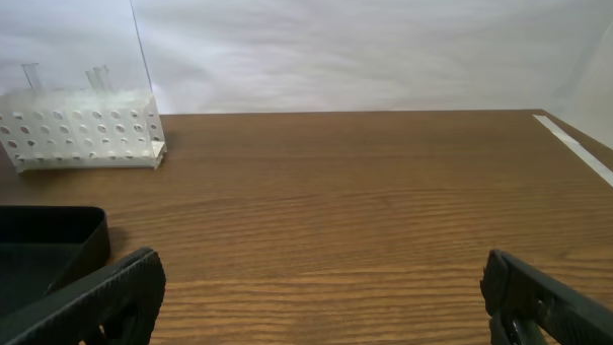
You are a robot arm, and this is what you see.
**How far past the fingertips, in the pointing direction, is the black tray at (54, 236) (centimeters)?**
17.5 cm

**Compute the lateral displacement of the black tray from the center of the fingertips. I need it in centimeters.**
26.7 cm left

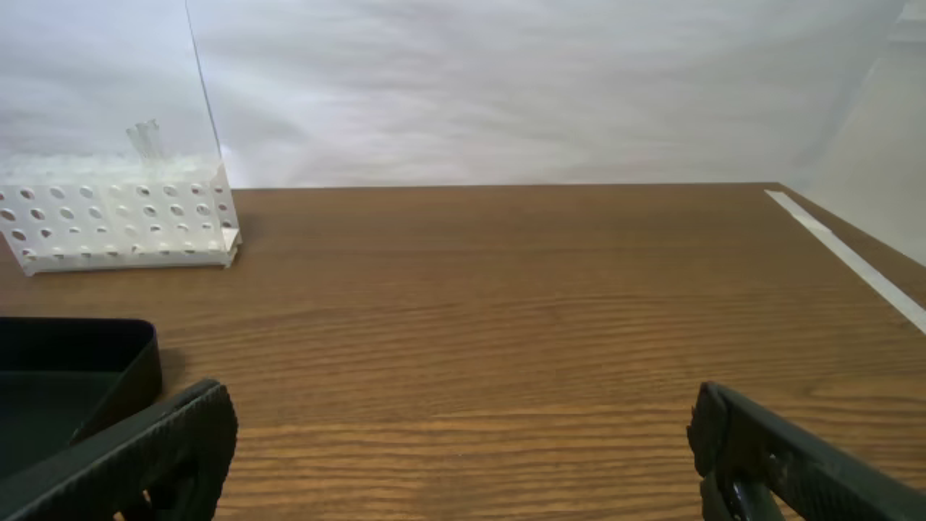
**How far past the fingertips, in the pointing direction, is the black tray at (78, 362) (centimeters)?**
17.6 cm

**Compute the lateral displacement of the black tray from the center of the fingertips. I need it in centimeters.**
26.7 cm left

